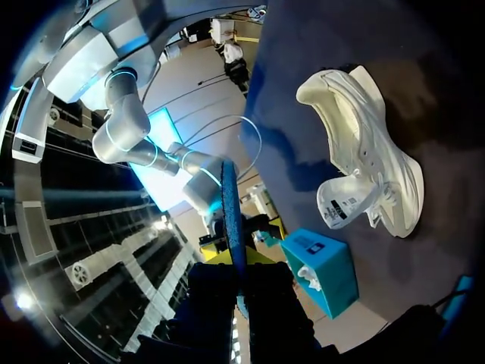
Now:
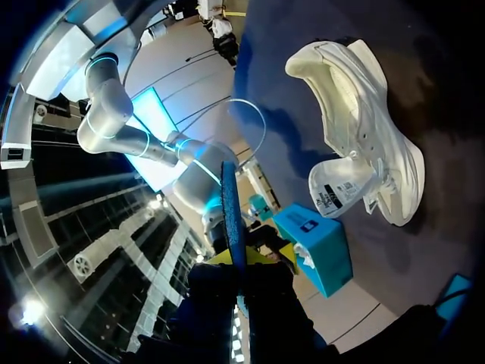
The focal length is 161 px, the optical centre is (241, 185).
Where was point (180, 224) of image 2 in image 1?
[184, 246]
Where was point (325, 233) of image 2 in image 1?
[331, 254]
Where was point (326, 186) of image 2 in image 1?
[332, 202]
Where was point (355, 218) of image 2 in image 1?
[360, 236]
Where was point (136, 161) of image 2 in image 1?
[145, 180]
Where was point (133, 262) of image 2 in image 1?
[133, 279]
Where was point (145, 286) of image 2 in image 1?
[143, 303]
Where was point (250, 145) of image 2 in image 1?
[259, 171]
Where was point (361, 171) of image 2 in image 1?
[364, 186]
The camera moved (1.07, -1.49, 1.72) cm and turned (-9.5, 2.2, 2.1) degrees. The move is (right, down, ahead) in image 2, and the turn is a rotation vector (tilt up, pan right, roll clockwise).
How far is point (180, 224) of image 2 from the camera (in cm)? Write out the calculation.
Same point in image 1: (184, 246)
Lens distortion: too large to triangulate
Depth by eye ≈ 646.3 cm
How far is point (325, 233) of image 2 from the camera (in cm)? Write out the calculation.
Same point in image 1: (331, 254)
Lens distortion: too large to triangulate
Depth by eye ≈ 42.4 cm
